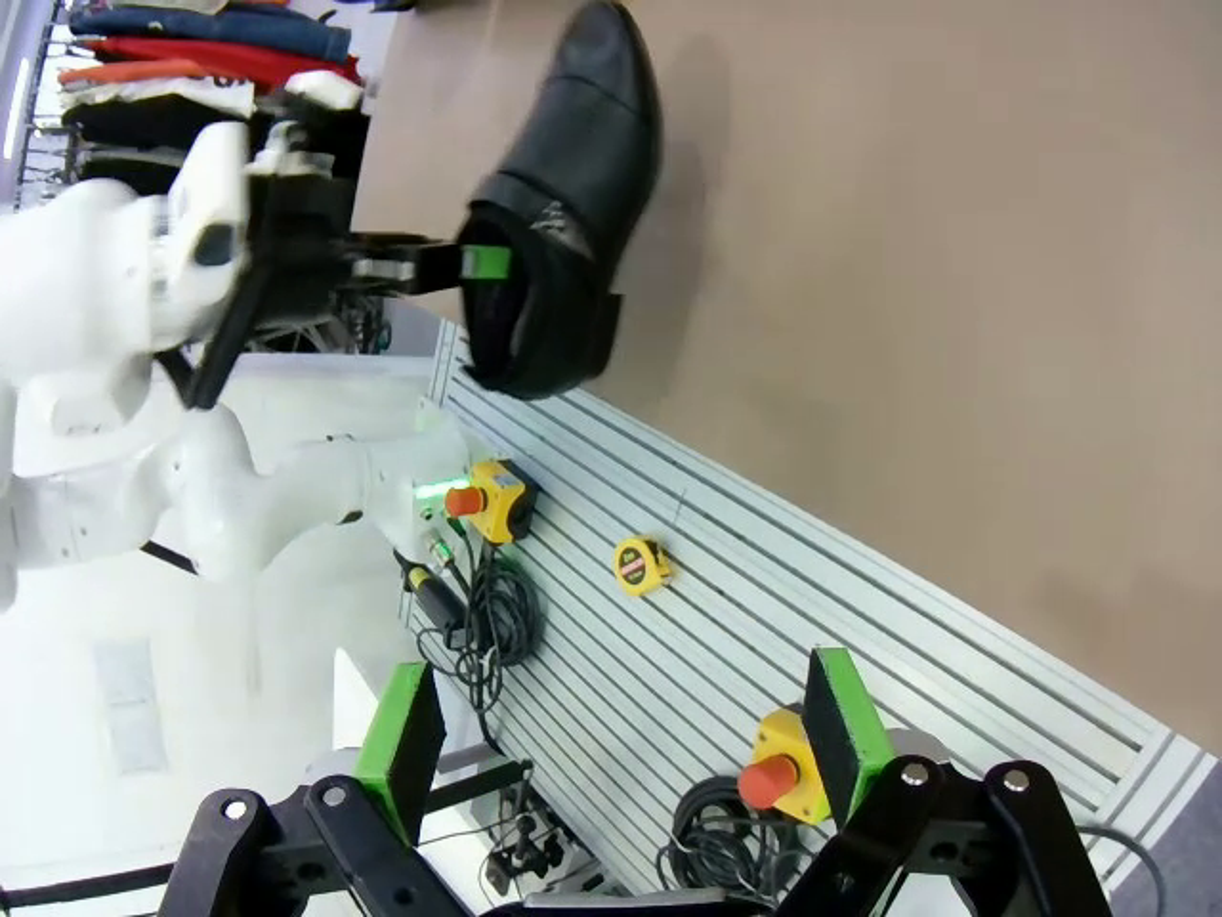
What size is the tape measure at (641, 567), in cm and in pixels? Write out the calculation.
True size ≈ 5.7 cm
Edge pixels: (627, 539), (652, 589)
Size in pixels = sqrt((652 - 627)^2 + (589 - 539)^2) = 56 px
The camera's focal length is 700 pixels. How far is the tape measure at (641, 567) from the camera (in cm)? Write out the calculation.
Depth = focal length * true size / size in pixels = 700 * 5.7 / 56 = 71.2 cm
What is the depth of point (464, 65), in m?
0.680
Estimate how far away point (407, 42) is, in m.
0.785
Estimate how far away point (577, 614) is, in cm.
81.7
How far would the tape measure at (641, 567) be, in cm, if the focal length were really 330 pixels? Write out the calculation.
Depth = focal length * true size / size in pixels = 330 * 5.7 / 56 = 33.6 cm
